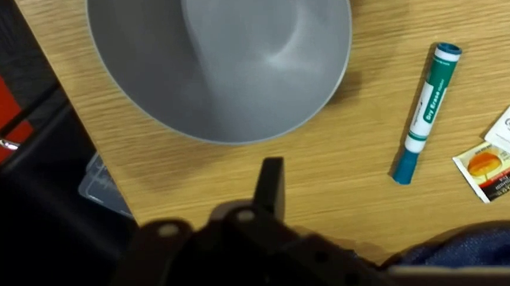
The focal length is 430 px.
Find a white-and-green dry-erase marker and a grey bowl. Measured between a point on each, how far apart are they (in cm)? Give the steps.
White-and-green dry-erase marker: at (447, 56), depth ≈ 33.4 cm
Grey bowl: at (219, 12), depth ≈ 33.0 cm
Difference across the image ≈ 17.9 cm
Depth difference = 33.4 - 33.0 = 0.4 cm
Straight-line distance = √(difference across the image² + depth difference²) = √(17.9² + 0.4²) = 17.9 cm
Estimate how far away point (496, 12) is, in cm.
33.5
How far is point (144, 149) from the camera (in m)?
0.394
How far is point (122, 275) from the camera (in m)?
0.092
